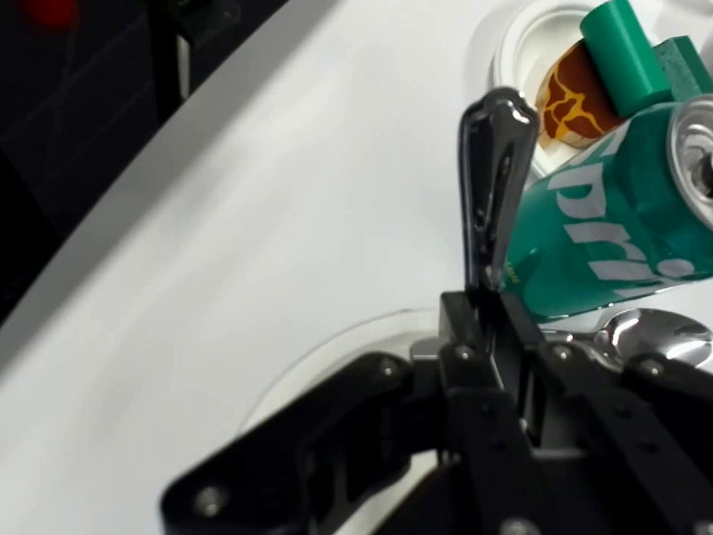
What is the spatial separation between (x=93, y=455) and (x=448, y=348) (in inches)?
6.26

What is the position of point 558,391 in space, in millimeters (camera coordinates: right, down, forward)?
(42, 26, 111)

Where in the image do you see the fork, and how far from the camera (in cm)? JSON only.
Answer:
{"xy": [495, 186], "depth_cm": 15.5}

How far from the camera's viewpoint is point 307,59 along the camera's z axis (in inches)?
11.45

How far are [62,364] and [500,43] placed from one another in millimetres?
280

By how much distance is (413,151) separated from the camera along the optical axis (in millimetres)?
294

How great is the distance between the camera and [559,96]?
1.041 ft

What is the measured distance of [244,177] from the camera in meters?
0.263

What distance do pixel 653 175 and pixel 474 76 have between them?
16.6 cm

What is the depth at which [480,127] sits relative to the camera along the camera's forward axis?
0.499ft

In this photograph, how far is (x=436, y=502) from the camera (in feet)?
0.277

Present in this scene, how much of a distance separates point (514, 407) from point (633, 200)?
120mm

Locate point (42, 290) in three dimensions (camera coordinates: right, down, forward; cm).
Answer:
(-12.6, 0.9, 22.6)

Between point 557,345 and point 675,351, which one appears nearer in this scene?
point 557,345

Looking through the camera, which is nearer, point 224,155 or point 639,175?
point 639,175

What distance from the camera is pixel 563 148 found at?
318mm

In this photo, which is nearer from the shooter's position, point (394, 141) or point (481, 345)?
point (481, 345)

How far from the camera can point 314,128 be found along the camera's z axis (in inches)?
11.06
